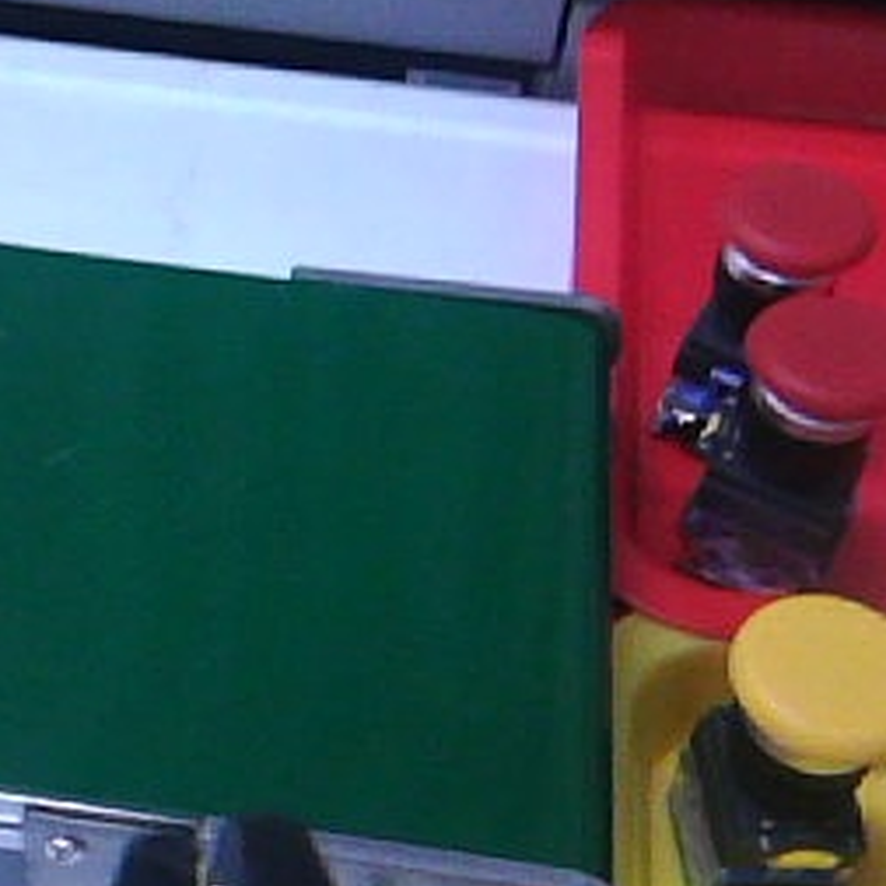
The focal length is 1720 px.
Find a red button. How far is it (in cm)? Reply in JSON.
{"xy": [796, 218], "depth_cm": 42.5}
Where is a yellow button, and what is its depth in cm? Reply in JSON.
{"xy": [828, 681], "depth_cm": 33.9}
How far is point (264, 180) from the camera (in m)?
0.547
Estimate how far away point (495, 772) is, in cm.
33.1
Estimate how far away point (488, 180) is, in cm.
55.0
